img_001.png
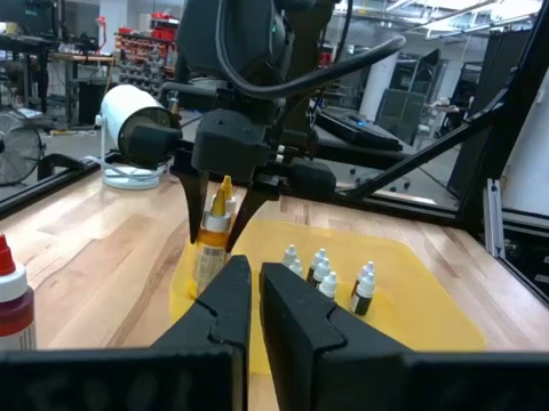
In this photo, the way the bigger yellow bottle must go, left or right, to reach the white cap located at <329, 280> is right.
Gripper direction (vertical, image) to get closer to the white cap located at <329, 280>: down.
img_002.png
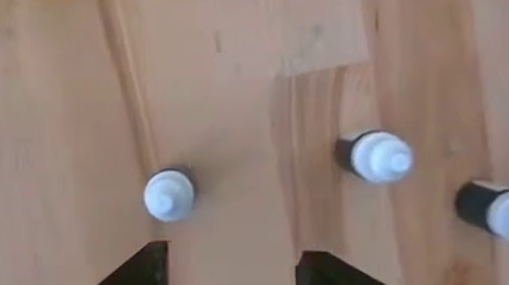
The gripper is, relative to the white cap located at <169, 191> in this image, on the right.
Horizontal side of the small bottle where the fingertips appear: left
